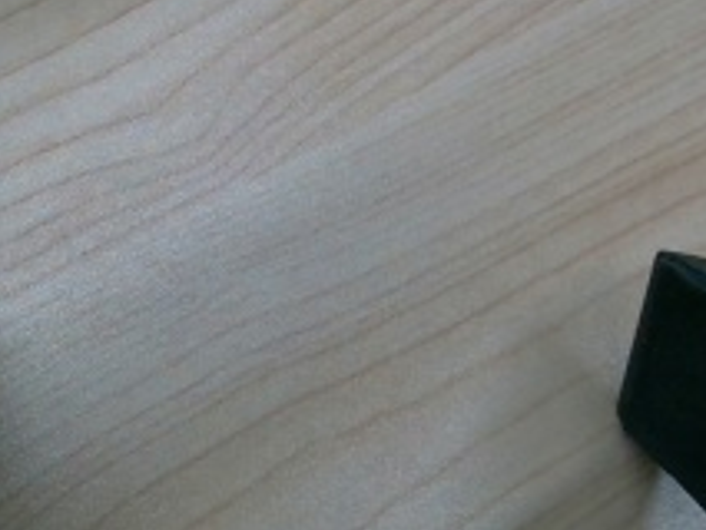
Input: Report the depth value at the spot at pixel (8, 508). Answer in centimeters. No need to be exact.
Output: 9 cm
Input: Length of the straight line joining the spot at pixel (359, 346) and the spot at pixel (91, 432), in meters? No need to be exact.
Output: 0.04 m
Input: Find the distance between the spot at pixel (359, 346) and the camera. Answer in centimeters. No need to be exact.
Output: 10 cm
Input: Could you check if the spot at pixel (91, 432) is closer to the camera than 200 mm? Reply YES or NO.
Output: YES
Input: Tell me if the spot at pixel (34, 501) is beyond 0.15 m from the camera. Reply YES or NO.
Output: NO
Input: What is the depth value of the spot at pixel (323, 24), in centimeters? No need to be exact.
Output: 13 cm
